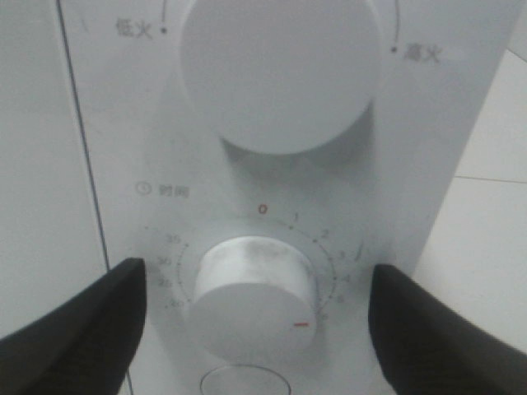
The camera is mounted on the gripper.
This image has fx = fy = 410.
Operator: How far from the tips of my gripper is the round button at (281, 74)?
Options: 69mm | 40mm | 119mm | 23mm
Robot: 69mm
